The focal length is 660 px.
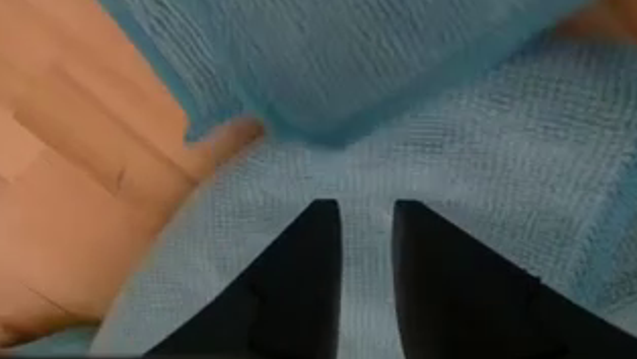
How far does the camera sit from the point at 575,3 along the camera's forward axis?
0.446ft

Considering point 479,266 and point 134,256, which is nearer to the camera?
point 479,266

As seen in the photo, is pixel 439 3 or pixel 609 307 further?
pixel 609 307

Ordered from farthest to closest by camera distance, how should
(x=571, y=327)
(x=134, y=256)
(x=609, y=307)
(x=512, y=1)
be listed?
(x=134, y=256)
(x=609, y=307)
(x=512, y=1)
(x=571, y=327)

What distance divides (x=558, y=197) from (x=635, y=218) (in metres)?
0.02

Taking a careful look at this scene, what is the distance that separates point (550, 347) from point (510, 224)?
3.63 inches

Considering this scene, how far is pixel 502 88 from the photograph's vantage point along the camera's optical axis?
0.469ft

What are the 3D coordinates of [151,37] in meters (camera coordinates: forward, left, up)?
(0.159, 0.041, 0.035)

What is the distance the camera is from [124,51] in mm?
164

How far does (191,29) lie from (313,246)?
87mm

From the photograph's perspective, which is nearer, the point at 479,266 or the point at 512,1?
the point at 479,266

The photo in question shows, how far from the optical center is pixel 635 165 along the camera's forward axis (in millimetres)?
139

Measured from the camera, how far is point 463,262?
8.2 centimetres

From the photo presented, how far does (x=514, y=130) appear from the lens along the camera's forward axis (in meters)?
0.14

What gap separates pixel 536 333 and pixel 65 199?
167mm

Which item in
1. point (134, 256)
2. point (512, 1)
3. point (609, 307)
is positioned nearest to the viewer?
point (512, 1)

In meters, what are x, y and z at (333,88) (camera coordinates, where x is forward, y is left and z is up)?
(0.156, -0.004, 0.022)

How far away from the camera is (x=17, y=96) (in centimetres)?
17.8

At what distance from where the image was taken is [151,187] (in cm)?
19.1

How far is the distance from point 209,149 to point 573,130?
0.304 feet

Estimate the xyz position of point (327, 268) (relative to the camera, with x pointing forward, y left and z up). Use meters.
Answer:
(0.080, -0.001, -0.011)

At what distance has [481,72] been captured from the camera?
145mm
